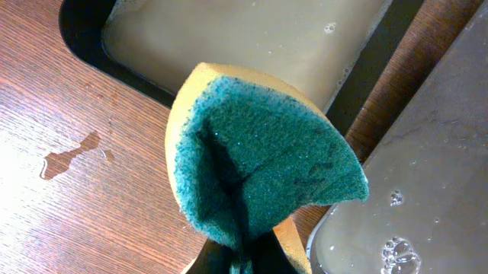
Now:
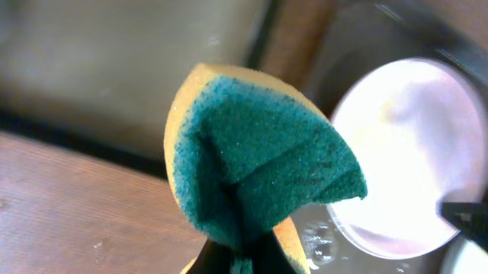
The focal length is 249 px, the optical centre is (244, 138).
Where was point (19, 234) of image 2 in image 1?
[120, 184]
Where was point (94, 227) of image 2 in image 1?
hidden
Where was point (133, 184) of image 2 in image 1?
hidden
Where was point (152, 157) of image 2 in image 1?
hidden
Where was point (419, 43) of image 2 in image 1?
out of view
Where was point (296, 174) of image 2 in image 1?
moved
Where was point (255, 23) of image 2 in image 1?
[378, 17]
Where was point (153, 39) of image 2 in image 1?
[272, 20]
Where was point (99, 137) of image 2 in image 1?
hidden
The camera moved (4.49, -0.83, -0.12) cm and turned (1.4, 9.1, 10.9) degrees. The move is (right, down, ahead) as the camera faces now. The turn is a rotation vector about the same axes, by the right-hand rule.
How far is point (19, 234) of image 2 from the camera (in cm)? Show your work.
Match in image 1: (120, 184)
Lens distortion: small
Without the rotation = (120, 184) rotated by (-1.4, -9.1, -10.9) degrees = (78, 224)
Disparity in x = 78 - 19 = 59 px
Pixels from centre = 78 - 244 = -166 px
Depth = (focal length * move right - pixels from centre * move ahead) / disparity = (249 * 4.49 - (-166) * (-0.12)) / 59 = (1118.01 - 19.92) / 59 = 1098.09 / 59 = 18.6 cm
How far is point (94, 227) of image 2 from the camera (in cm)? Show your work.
Match in image 1: hidden, so can't triangulate
Depth ≈ 19.1 cm
